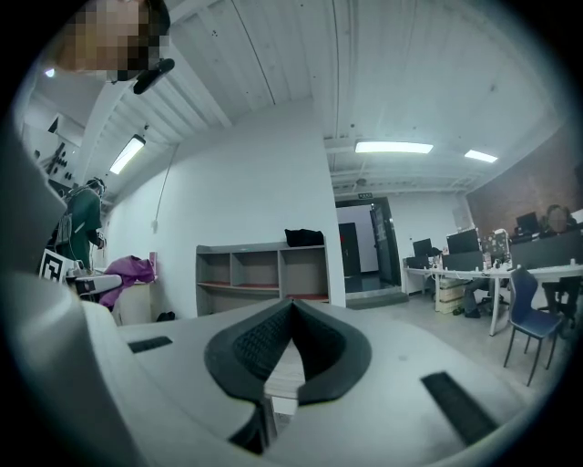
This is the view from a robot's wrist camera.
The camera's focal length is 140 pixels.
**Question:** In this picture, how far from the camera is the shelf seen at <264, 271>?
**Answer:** 34.4 in.

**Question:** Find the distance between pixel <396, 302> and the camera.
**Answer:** 103.6 in.

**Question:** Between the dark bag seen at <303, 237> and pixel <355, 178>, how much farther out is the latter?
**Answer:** 75.7 in.

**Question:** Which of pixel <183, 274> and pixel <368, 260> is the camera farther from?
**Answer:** Pixel <368, 260>.

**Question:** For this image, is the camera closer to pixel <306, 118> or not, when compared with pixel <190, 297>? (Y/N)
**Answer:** N.

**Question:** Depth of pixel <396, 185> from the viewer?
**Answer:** 119.9 in.

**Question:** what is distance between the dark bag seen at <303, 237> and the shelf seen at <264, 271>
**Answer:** 13.8 in.

